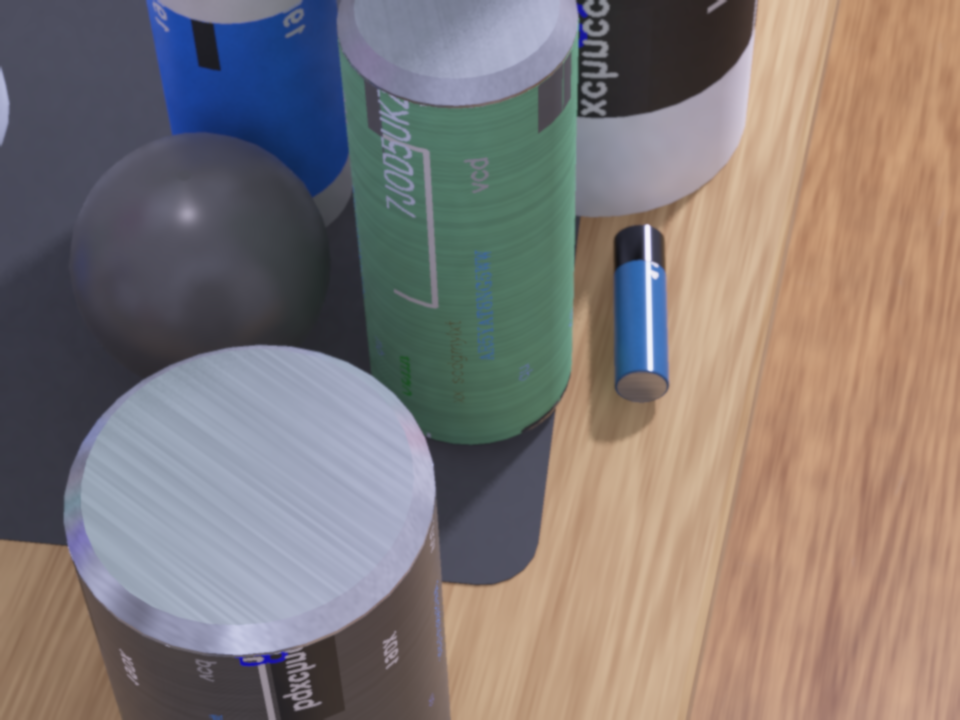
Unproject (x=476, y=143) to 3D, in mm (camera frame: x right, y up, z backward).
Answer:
(-1, 47, -485)

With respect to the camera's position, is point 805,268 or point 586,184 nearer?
point 586,184

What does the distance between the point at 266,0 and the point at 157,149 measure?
4.6 cm

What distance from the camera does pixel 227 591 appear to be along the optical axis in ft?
1.402

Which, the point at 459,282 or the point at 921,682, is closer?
the point at 459,282

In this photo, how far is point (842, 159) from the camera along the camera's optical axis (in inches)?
66.44

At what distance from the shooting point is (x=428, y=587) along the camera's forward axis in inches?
17.82

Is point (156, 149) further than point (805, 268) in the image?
No

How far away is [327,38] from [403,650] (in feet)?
0.627

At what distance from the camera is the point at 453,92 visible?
0.475 meters

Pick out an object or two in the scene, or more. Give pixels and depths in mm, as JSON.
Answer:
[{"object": "battery", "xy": [640, 314], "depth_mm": 588}, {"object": "can", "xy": [261, 544], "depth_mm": 434}]

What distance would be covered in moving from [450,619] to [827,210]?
1152mm

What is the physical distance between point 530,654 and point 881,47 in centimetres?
129.2

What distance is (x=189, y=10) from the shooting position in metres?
0.554

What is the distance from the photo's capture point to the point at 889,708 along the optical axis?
1406 mm

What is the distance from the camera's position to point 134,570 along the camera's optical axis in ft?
1.413

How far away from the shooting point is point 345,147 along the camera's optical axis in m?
0.617

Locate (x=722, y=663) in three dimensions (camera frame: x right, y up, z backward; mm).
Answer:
(155, -194, -1428)
